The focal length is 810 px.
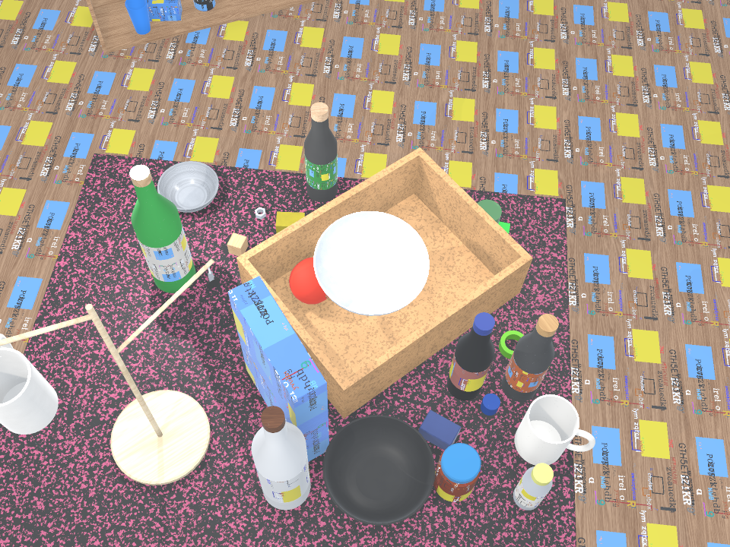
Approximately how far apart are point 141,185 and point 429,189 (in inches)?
21.53

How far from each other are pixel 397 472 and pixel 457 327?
0.869ft

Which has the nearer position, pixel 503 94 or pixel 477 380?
pixel 477 380

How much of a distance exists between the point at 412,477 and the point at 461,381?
0.559 feet

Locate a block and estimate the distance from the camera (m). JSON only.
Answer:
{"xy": [237, 244], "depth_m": 1.482}

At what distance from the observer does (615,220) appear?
242.8 centimetres

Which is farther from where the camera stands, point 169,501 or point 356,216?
point 356,216

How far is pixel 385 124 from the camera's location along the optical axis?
2.598 m

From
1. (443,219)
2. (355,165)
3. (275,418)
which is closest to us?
(275,418)

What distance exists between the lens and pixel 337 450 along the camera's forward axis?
1288mm

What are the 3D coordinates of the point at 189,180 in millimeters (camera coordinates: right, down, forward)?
(-341, -181, 1583)

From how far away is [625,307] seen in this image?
7.468 feet

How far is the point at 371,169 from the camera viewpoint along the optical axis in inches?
98.65

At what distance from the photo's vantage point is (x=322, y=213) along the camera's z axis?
141.5 centimetres

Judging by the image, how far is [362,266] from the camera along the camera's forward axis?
1.426 meters

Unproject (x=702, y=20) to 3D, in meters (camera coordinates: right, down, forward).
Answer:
(1.195, -0.899, 2.885)

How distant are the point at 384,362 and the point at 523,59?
179.7 centimetres

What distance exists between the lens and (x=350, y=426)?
4.234 ft
